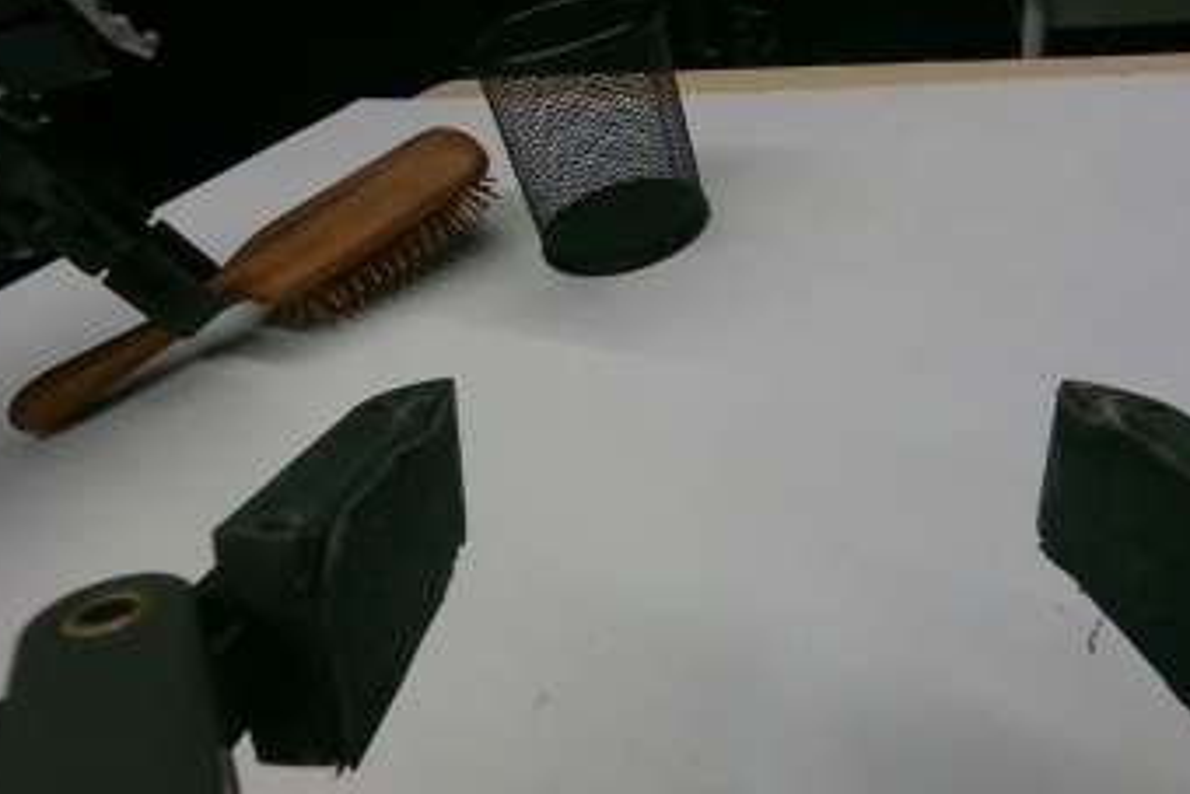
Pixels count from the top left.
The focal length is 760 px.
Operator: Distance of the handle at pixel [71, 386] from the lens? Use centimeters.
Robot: around 33.2 cm
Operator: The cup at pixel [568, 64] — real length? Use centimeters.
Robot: around 12.5 cm
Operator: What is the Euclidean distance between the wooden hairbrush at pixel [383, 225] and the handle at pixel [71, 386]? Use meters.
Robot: around 0.152 m
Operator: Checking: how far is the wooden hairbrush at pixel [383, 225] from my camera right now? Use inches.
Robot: around 13.7 in
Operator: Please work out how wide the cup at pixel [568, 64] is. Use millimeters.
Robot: around 75 mm
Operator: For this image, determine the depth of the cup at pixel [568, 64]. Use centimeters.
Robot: around 28.2 cm
